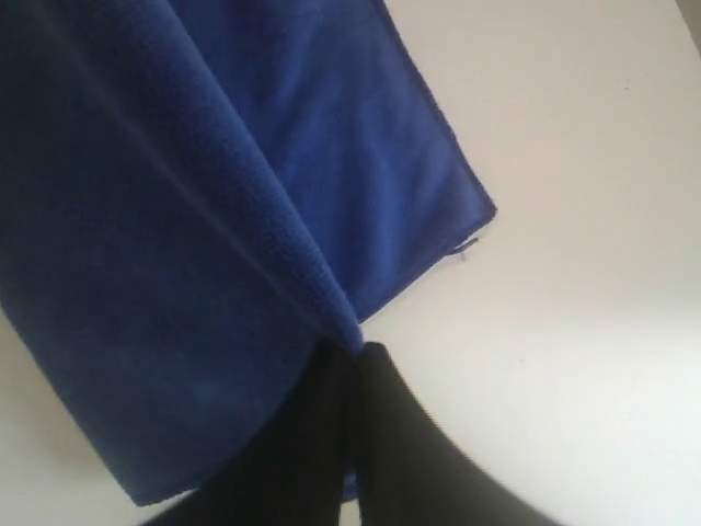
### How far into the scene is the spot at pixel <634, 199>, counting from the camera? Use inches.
14.1 inches

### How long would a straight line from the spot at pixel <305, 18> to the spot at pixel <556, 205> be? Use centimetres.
18.4 centimetres

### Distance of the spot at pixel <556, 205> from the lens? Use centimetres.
32.9 centimetres

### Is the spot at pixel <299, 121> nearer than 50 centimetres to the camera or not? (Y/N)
Y

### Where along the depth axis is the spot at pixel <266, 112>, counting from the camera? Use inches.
9.5 inches

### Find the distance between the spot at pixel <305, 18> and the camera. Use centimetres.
25.5 centimetres

